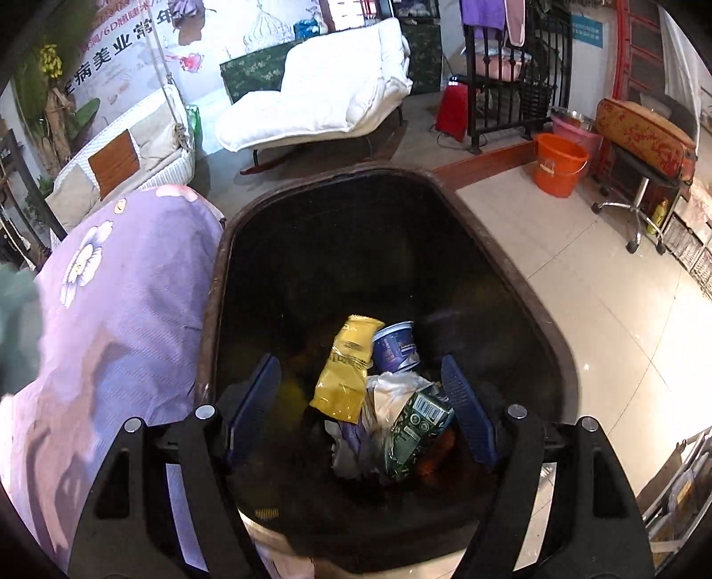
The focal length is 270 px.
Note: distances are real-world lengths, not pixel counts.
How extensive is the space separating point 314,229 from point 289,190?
52 millimetres

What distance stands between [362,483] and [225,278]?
0.278 m

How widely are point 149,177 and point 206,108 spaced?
1327 mm

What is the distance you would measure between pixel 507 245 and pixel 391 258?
32.55 inches

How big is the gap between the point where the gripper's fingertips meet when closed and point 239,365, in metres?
0.106

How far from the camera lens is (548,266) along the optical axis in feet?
2.810

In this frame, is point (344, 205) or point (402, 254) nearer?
point (344, 205)

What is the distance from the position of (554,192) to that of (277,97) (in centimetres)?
151.0

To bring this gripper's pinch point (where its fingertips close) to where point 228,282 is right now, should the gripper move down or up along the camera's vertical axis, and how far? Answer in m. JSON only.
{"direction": "up", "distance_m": 0.041}

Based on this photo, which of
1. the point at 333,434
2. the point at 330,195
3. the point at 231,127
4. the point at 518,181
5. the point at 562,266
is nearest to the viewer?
the point at 330,195

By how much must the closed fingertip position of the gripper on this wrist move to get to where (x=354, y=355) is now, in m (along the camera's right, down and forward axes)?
(-0.010, 0.052, 0.225)

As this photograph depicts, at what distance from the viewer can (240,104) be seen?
3.164 ft

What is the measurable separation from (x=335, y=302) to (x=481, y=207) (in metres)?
1.006

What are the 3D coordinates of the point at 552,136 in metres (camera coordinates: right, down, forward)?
(1.018, -0.807, 1.031)

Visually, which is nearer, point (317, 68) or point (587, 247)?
point (587, 247)

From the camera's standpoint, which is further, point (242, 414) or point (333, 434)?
point (333, 434)

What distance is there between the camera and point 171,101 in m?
1.021

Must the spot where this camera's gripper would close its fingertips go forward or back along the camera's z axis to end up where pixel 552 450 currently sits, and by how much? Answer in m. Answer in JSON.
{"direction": "back", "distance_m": 0.073}

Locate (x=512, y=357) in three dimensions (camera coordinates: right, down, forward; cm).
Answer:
(10.1, 4.6, 16.0)

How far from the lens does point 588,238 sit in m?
0.898

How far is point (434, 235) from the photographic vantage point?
0.822ft

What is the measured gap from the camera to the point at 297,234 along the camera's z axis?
0.289m

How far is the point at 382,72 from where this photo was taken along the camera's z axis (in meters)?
1.165

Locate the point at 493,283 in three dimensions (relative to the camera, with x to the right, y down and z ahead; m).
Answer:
(0.089, -0.003, 0.170)

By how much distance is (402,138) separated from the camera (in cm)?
135.9

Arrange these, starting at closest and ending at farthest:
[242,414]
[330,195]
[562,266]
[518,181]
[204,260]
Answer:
[242,414] < [204,260] < [330,195] < [562,266] < [518,181]

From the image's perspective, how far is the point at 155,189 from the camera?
276 millimetres
